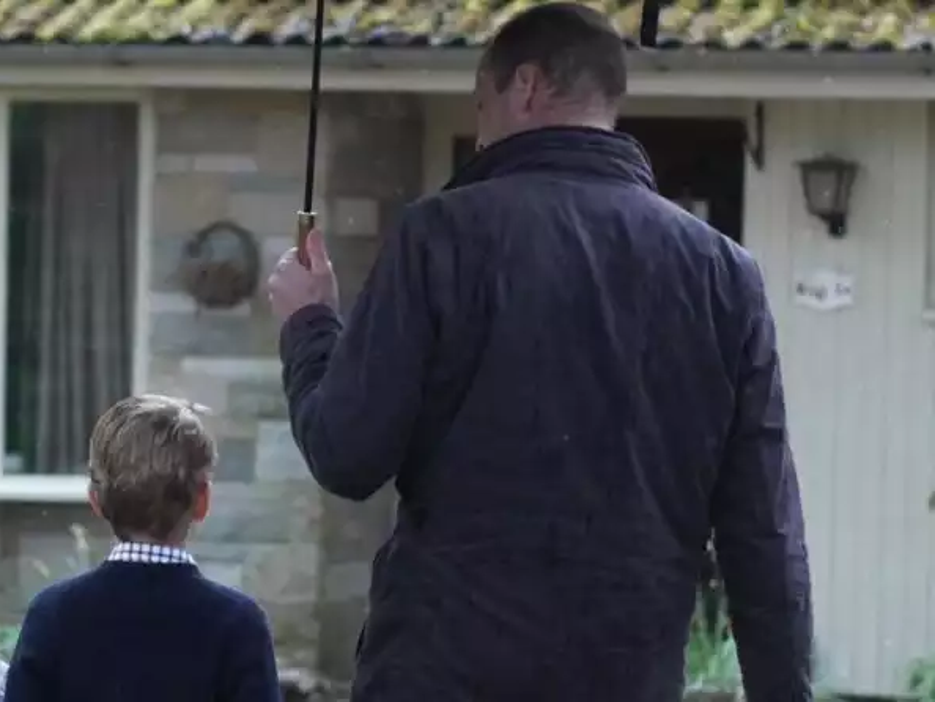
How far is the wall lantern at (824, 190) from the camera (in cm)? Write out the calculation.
Opposite edges: (833, 155), (833, 237)
Physical span ≈ 29.7 cm
Span in pixels = 237 − 155 = 82 px
Focal length ≈ 4080 px
Depth = focal length × physical span / span in pixels = 4080 × 29.7 / 82 = 1477.8 cm
